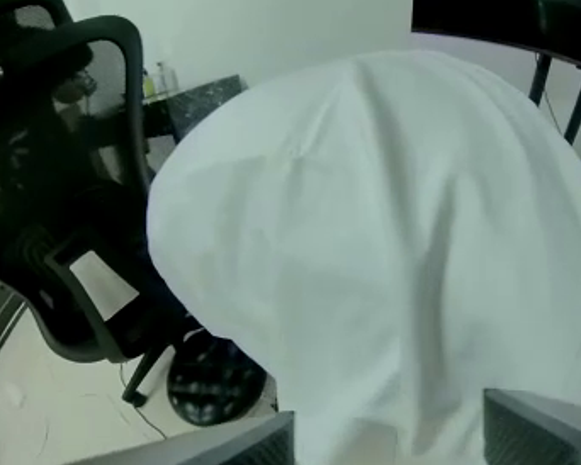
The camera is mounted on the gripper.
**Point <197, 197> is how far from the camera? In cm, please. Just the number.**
22.2

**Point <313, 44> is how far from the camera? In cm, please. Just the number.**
112.0

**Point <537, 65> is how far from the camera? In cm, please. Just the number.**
54.4

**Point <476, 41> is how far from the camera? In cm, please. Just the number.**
78.1

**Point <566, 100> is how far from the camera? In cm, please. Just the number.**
66.6

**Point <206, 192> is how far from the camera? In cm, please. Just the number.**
21.4

